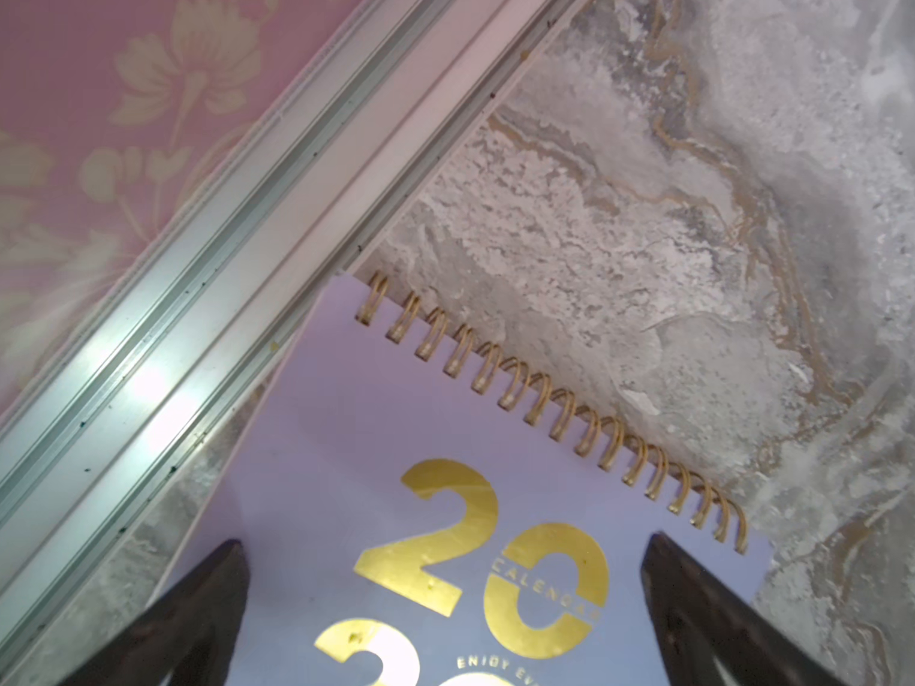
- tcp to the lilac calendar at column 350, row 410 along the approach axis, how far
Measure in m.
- 0.020 metres forward.
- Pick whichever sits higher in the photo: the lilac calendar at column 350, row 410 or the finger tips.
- The lilac calendar at column 350, row 410 is higher in the photo.
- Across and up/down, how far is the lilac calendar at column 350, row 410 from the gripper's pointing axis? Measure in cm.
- It's 2.5 centimetres to the left and 2.4 centimetres up in the gripper's frame.
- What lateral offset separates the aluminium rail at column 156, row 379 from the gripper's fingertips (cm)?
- 10.8 centimetres to the left, roughly.
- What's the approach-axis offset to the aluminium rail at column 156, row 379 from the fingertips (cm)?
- 6.3 centimetres along the approach axis.
